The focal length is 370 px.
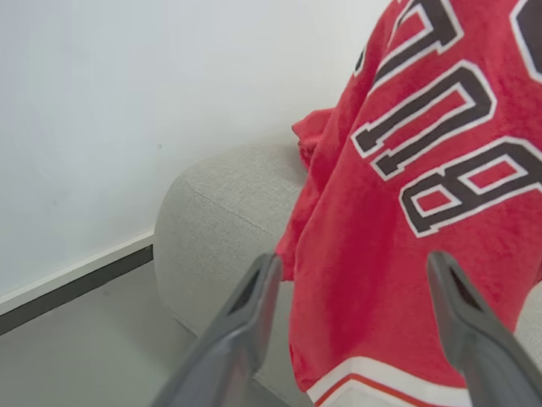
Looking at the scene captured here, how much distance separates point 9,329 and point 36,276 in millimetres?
100

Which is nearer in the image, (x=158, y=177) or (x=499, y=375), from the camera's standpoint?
(x=499, y=375)

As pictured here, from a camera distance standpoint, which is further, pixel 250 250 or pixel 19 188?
pixel 19 188

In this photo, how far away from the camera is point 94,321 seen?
28.39 inches

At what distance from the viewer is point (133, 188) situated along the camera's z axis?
30.38 inches

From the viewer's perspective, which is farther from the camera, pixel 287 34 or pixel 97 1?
pixel 287 34

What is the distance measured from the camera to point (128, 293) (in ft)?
2.58

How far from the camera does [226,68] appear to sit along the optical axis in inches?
32.03

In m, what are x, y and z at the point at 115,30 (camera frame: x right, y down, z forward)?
(-0.234, -0.265, 0.633)

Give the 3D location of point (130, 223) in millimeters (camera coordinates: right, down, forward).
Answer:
(-276, 42, 799)

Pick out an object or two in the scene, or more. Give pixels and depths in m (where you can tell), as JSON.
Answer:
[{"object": "seat", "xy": [220, 195], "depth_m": 0.500}, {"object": "jersey", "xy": [457, 173]}]

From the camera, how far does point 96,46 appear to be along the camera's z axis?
2.036 feet

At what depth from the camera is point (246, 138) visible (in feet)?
3.08

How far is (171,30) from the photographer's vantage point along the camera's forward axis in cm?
69.5

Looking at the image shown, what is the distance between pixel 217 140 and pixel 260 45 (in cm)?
23.1

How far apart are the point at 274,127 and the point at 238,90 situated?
0.540 ft

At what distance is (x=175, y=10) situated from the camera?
0.69 meters

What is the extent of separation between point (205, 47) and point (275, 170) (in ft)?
1.21
